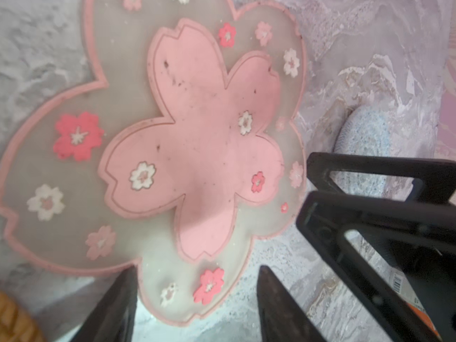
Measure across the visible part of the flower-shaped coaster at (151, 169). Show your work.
Actual span ≈ 11.8 cm
Edge pixels: (107, 273), (234, 8)
Span in the image = √((234 - 107)² + (273 - 8)²) = 294 px
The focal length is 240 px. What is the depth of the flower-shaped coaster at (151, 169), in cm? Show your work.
Depth = focal length × actual span / span in the image = 240 × 11.8 / 294 = 9.6 cm
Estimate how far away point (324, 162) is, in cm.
15.3
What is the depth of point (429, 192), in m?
0.135
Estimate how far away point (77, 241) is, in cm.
8.4
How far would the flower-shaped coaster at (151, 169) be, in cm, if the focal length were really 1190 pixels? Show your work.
Depth = focal length × actual span / span in the image = 1190 × 11.8 / 294 = 47.8 cm
